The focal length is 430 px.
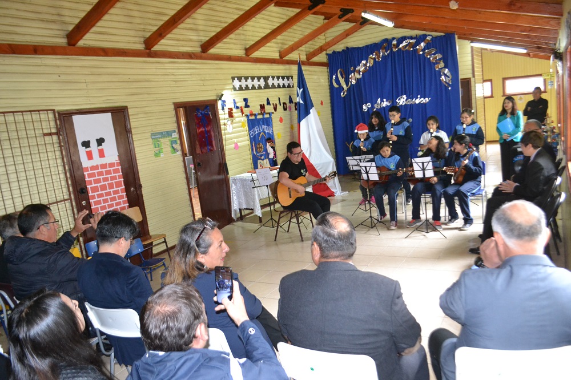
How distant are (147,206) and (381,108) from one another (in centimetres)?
689

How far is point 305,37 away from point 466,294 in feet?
30.1

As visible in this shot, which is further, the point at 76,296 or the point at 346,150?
the point at 346,150

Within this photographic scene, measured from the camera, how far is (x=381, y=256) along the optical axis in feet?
17.4

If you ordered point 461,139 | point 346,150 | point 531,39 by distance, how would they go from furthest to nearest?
point 346,150, point 531,39, point 461,139

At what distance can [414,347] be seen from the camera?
6.61ft

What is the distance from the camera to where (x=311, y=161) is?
978 cm

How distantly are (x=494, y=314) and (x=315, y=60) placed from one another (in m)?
10.3

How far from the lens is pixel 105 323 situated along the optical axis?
2727 millimetres

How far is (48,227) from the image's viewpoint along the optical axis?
3.59 meters

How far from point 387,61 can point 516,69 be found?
7644 millimetres

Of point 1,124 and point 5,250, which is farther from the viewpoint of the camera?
point 1,124

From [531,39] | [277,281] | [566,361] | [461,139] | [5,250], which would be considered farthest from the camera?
[531,39]

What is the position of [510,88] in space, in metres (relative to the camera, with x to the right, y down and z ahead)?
(8.32, -3.76, 15.88)

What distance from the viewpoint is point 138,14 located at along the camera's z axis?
645cm

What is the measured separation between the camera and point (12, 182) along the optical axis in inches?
191

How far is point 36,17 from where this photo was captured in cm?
512

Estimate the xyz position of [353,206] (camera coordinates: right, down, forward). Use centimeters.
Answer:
(129, 32, 814)

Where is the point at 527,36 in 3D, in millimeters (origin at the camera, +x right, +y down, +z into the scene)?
(3924, -2491, 6961)

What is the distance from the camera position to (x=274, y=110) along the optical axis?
31.3 feet

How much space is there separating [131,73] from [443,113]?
23.6 ft

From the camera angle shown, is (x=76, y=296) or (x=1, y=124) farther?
(x=1, y=124)

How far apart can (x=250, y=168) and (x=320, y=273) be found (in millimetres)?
6884
